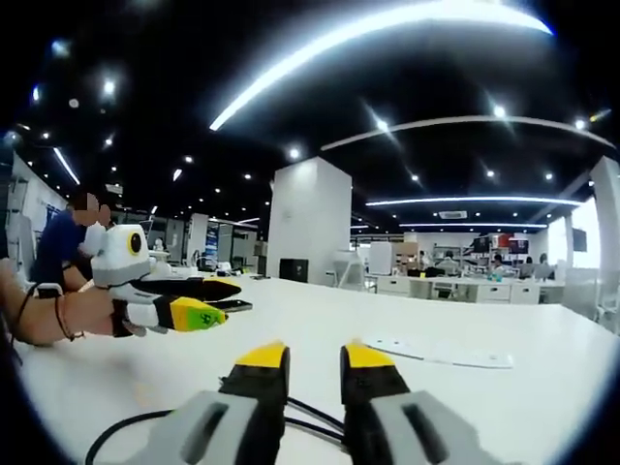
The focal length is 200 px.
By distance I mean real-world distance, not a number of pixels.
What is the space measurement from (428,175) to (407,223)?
6.077ft

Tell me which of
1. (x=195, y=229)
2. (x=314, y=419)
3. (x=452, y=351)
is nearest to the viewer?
(x=314, y=419)

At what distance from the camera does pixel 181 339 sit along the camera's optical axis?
0.280 meters

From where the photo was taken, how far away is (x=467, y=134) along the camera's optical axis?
2045 mm

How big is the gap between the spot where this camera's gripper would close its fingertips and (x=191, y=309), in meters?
0.107

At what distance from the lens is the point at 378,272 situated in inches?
93.89

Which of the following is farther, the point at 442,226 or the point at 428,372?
the point at 442,226

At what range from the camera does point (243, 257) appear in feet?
15.641

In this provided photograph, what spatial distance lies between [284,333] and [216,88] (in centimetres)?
264.3

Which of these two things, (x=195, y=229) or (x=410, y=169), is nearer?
(x=410, y=169)

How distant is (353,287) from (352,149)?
221.5 centimetres

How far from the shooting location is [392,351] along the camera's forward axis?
1.021 feet

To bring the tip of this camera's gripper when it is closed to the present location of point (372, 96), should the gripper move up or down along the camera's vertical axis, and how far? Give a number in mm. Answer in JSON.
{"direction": "up", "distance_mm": 1833}

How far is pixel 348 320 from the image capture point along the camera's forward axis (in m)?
0.520

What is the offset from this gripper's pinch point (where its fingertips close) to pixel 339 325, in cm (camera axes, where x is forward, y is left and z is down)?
(34.3, -5.5, 13.6)

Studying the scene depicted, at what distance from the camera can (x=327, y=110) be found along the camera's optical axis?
2196mm

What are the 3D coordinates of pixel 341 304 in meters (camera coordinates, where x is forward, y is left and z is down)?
(0.719, -0.106, 0.208)

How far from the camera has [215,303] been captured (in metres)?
0.515

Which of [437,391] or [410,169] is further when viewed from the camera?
[410,169]

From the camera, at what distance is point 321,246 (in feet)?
10.171

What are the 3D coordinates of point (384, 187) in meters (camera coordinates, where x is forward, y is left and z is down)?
(4.353, -1.649, -1.381)

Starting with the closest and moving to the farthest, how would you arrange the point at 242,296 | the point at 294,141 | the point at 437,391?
the point at 437,391
the point at 242,296
the point at 294,141

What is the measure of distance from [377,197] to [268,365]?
526.8 centimetres

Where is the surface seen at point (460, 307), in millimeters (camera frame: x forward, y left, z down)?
(620, -579, 235)

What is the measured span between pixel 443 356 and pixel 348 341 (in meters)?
0.191

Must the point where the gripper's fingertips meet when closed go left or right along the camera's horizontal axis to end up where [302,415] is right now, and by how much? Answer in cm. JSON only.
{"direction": "left", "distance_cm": 2.1}

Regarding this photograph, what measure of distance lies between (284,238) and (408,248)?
190.6 centimetres
